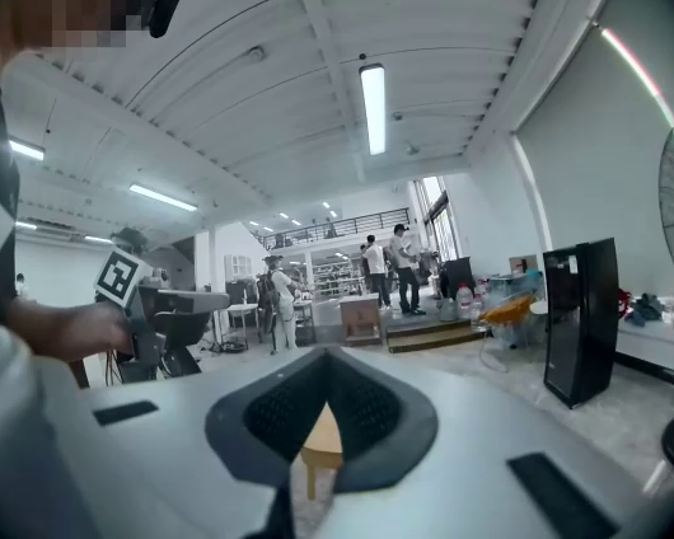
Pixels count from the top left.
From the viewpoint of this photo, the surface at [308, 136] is 204 cm away.
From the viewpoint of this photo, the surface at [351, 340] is 297 cm away.
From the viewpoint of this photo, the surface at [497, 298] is 198 cm away.
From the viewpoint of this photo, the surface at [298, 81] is 124 cm away.
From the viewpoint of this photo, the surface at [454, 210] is 394 cm away.
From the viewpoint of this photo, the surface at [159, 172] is 188 cm away.
